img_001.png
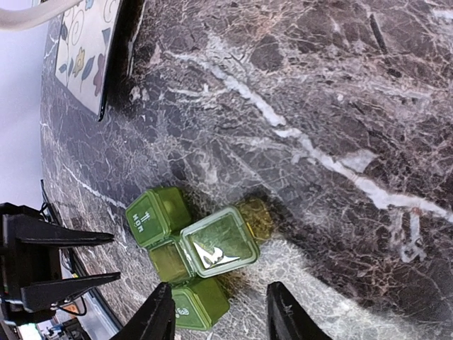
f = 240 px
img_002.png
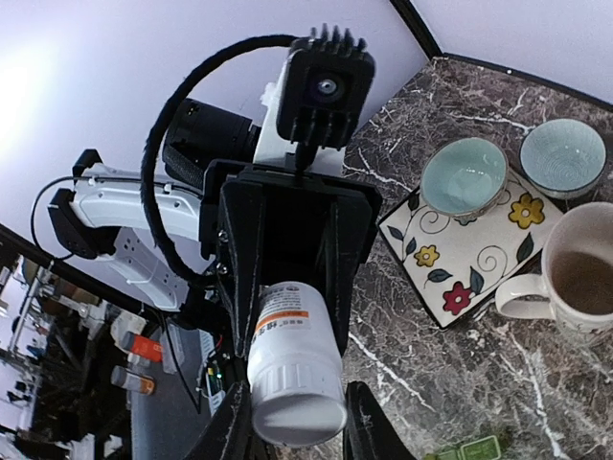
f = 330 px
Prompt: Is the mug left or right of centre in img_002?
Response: right

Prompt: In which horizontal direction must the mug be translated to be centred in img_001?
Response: right

